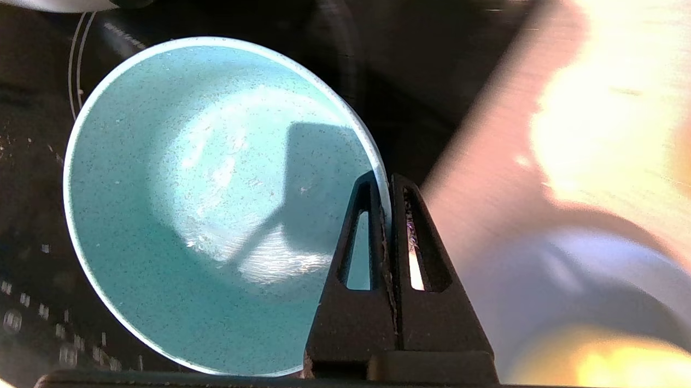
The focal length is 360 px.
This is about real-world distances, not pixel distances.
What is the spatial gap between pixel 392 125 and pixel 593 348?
188mm

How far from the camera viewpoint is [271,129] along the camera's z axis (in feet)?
0.51

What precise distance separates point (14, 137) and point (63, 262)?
0.274 feet

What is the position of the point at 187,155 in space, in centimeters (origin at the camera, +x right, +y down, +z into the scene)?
(-7.2, -1.8, 16.3)

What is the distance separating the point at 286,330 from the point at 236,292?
3.2 centimetres

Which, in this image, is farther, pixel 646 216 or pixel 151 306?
pixel 646 216

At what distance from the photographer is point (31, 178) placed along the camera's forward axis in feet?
0.73

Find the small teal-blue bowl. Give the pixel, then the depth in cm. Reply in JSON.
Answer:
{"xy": [214, 205], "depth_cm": 16.8}

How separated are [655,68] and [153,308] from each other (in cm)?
29.6

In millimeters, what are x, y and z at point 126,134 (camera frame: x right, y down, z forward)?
(-89, -24, 143)

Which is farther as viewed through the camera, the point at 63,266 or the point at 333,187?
the point at 63,266

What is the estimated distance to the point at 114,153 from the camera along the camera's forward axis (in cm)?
14.4

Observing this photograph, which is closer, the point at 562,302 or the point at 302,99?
the point at 302,99

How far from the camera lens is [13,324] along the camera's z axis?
228mm

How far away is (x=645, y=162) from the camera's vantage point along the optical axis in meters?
0.21

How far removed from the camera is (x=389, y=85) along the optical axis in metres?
0.22

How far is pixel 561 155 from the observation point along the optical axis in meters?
0.21

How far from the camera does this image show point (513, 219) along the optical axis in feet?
0.70
